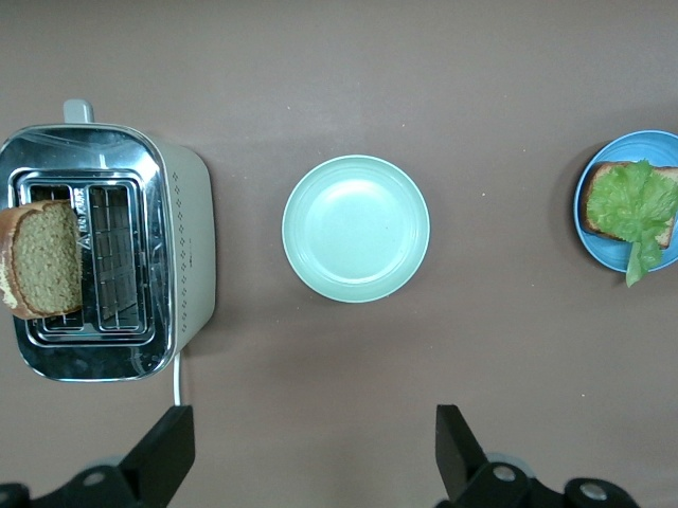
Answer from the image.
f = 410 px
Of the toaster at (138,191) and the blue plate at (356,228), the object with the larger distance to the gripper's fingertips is the blue plate.
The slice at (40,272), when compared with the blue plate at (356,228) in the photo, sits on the left.
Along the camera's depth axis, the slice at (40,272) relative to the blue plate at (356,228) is closer.
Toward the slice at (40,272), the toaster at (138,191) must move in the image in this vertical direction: down.
